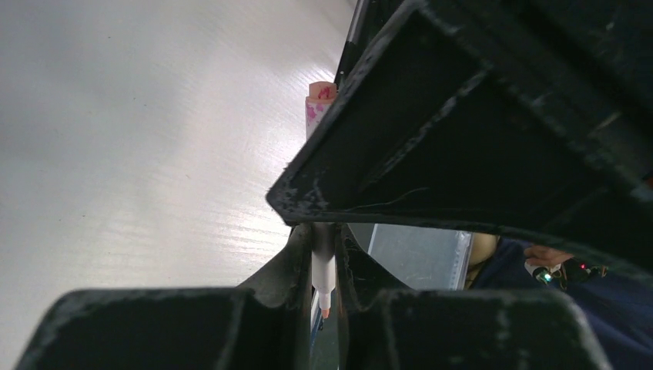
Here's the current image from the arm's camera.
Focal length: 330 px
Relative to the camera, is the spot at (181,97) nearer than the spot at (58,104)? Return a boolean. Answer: False
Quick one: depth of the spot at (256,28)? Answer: 8.6 inches
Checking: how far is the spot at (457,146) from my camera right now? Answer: 3.4 inches
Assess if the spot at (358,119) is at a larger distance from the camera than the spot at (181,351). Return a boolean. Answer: True
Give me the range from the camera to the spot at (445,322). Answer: 1.3 inches
